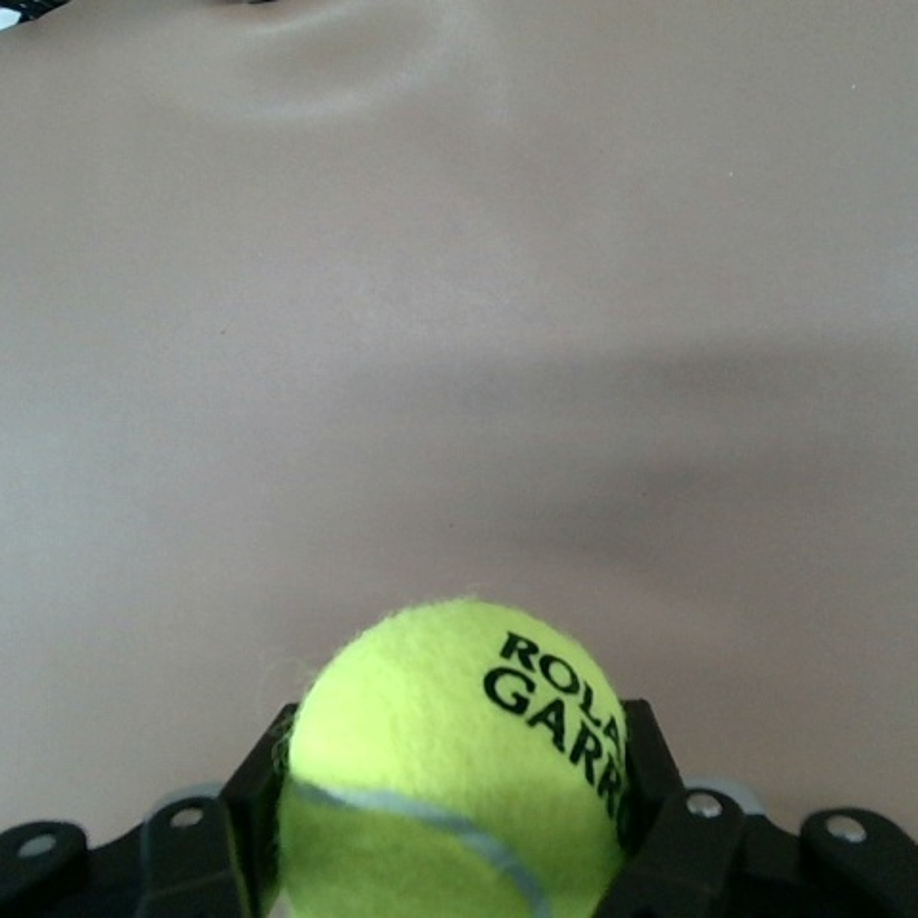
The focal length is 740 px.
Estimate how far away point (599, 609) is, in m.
0.46
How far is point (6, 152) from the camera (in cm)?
66.1
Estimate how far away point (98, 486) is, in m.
0.67
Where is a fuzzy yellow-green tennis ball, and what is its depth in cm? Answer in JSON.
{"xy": [458, 773], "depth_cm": 10.6}
